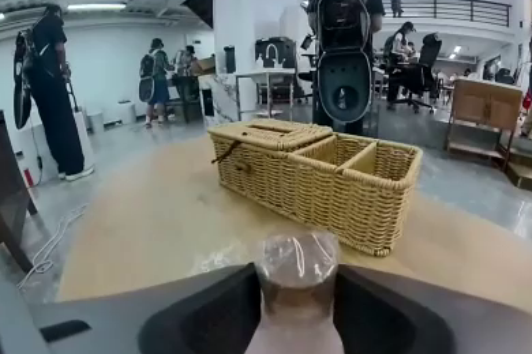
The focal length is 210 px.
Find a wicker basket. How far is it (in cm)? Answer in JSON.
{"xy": [315, 169], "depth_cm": 22.5}
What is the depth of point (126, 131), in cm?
338.4
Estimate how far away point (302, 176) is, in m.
0.24
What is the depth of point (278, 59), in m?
2.72
